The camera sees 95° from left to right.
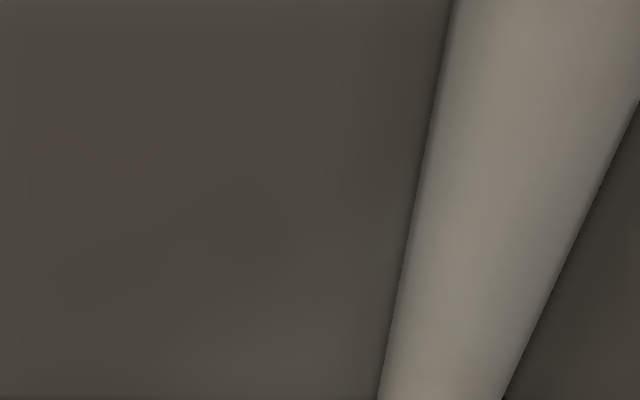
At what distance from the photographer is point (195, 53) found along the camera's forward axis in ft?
0.204

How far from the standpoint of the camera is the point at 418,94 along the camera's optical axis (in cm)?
17.5

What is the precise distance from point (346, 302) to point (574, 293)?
0.115m

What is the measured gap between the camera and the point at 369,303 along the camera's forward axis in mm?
211

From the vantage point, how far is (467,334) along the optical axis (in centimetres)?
24.1

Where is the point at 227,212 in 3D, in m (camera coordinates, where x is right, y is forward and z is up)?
(-0.026, 0.081, -0.003)

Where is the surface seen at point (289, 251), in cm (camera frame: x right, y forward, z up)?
(-1.2, 11.1, -2.0)

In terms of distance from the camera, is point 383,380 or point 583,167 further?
point 383,380

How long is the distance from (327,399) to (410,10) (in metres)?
0.232

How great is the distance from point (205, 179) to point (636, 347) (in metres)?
0.121

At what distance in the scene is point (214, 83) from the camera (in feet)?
0.222

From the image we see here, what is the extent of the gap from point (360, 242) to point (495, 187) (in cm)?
10.5

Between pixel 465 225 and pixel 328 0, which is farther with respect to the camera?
pixel 465 225

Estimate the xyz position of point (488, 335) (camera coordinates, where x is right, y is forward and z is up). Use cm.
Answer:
(13.3, 23.1, -10.7)

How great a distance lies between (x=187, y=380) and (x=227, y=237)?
0.045m

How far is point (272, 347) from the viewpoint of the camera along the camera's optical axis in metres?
0.120

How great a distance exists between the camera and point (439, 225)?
0.746 ft

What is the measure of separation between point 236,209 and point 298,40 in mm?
52

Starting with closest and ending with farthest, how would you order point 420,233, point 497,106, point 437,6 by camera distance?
point 437,6, point 497,106, point 420,233

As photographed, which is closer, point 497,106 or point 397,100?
point 397,100

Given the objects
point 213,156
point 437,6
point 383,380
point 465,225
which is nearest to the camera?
point 213,156

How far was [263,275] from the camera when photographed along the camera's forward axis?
0.335 ft

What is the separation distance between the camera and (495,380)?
0.783ft
